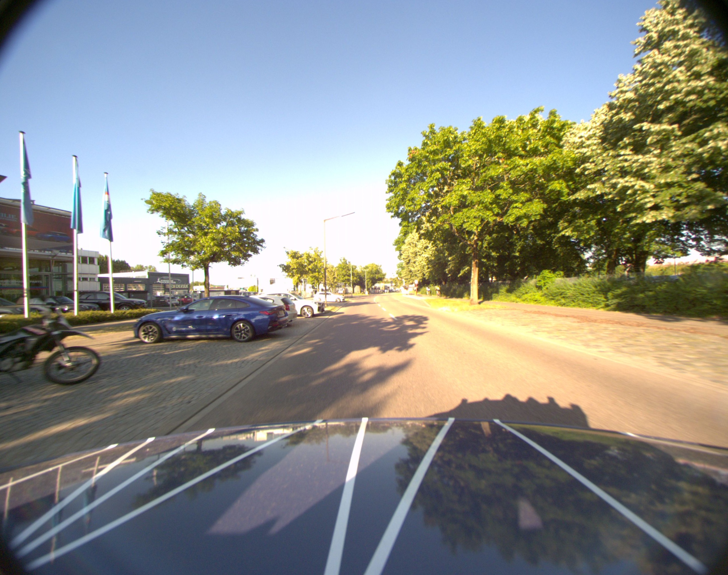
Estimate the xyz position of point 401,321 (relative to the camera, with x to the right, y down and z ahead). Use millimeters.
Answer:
(1939, 1657, 13765)

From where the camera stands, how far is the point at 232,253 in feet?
53.2

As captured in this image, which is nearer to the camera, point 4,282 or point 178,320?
point 178,320

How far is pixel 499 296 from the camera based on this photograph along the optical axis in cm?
2387

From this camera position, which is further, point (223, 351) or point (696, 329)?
point (696, 329)

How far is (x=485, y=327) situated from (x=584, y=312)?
7.41 meters

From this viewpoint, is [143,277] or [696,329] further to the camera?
[143,277]

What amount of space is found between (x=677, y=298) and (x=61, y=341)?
18632mm

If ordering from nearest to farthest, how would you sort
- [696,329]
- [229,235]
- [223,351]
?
[223,351] < [696,329] < [229,235]

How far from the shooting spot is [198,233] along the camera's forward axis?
56.5 ft

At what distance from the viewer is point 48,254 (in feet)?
57.5

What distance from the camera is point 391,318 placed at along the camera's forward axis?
1492 cm

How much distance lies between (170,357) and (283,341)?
305 cm

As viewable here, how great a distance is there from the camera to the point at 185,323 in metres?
7.79

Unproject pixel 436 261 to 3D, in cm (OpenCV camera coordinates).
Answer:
(960, -385, 3431)

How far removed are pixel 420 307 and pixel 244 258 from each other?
16194mm

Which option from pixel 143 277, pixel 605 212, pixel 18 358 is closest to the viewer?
pixel 18 358

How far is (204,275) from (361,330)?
12.8 meters

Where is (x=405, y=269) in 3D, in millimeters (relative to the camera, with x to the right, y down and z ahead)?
(9893, -5019, 63313)

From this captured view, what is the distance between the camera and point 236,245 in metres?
16.4

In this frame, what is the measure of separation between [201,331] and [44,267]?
2399 cm

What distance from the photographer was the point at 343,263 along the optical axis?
2273 inches

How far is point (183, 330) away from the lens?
308 inches
